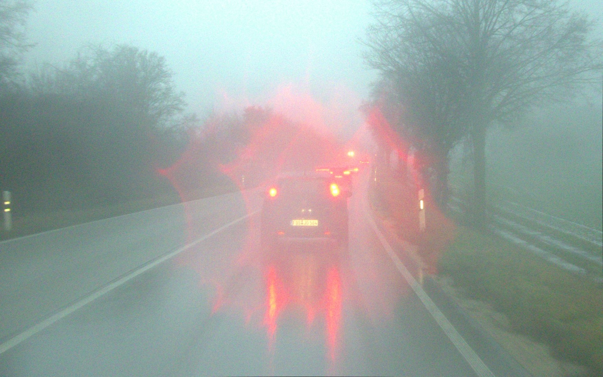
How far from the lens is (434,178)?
23.8m

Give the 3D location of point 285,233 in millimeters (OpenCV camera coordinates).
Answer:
(-240, 858, 19067)

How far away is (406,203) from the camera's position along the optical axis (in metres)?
23.8

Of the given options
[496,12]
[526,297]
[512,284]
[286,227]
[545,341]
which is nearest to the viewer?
[545,341]

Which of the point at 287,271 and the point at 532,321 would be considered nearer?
the point at 532,321

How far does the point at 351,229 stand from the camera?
749 inches

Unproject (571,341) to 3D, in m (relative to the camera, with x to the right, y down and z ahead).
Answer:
(2.44, 1.40, 9.67)

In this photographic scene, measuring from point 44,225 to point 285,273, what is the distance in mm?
7577

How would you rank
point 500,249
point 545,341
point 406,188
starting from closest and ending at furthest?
point 545,341, point 500,249, point 406,188

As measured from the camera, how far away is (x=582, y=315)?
35.2 ft

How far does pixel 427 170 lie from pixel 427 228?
1266 mm

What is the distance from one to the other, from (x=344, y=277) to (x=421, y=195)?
530 centimetres

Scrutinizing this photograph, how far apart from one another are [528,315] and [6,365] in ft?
18.7

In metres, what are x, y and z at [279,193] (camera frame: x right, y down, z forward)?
(-0.35, 0.15, 19.24)

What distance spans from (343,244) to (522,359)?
9949mm

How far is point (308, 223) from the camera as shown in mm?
19074

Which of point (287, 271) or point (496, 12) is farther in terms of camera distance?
point (496, 12)

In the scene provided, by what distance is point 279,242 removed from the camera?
19018mm

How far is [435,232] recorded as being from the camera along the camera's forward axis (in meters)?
23.8

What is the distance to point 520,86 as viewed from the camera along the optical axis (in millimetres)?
40739

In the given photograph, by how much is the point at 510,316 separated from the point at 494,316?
20 cm

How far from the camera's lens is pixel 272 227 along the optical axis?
19.1 m
